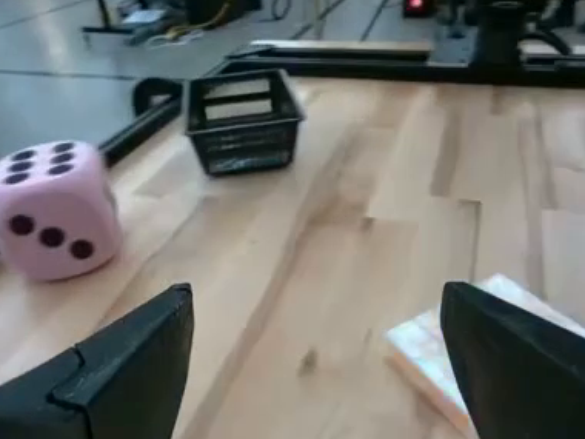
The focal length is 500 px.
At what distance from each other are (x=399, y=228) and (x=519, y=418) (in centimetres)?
31.6

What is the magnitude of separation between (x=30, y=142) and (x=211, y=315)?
2.841 meters

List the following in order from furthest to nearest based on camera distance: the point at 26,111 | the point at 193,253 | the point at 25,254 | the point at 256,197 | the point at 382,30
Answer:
the point at 382,30 → the point at 26,111 → the point at 256,197 → the point at 193,253 → the point at 25,254

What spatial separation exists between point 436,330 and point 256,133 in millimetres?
249

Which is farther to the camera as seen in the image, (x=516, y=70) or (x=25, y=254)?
(x=516, y=70)

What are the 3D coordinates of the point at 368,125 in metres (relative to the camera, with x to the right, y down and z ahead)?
(0.084, -0.104, 0.555)

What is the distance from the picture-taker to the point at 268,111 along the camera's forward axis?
22.83 inches

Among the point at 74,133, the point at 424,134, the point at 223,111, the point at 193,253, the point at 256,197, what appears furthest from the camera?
the point at 74,133

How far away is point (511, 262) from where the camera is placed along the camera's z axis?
0.350 m

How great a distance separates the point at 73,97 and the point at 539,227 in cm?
344.2

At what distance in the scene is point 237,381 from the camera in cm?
28.2

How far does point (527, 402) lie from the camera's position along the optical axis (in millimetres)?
78

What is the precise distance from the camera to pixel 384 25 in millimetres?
3836

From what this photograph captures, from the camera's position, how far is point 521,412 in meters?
0.079

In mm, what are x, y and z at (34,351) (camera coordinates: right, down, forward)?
(-164, 84, 310)

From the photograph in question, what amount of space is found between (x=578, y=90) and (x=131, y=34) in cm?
428.0

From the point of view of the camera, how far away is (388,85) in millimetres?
649

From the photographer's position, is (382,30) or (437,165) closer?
(437,165)

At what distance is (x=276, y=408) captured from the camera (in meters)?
0.265

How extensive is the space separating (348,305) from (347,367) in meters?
0.049

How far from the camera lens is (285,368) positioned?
28.7cm

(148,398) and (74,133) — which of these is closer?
(148,398)

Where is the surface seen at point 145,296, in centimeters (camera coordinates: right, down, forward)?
(-10.3, 5.4, 34.6)
